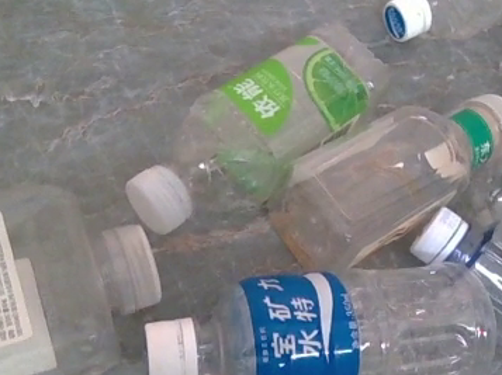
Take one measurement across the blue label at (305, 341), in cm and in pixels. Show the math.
True size ≈ 4.5 cm
Edge pixels: (255, 346), (358, 337)
Size in pixels = √((358 - 255)² + (346 - 337)²) = 103 px
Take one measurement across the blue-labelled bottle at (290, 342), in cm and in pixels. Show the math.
True size ≈ 15.6 cm
Edge pixels: (146, 358), (493, 321)
Size in pixels = √((493 - 146)² + (358 - 321)²) = 349 px
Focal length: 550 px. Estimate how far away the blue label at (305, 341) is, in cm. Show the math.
Distance from the camera = focal length · true size / size in pixels = 550 · 4.5 / 103 = 24.0 cm
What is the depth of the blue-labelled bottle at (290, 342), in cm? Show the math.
Distance from the camera = focal length · true size / size in pixels = 550 · 15.6 / 349 = 24.6 cm
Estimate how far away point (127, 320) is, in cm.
27.9
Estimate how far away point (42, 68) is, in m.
0.33
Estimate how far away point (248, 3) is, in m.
0.39
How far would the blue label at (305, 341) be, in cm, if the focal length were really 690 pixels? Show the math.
Distance from the camera = focal length · true size / size in pixels = 690 · 4.5 / 103 = 30.1 cm
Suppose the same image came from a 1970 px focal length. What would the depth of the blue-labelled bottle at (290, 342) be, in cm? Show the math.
Distance from the camera = focal length · true size / size in pixels = 1970 · 15.6 / 349 = 88.1 cm
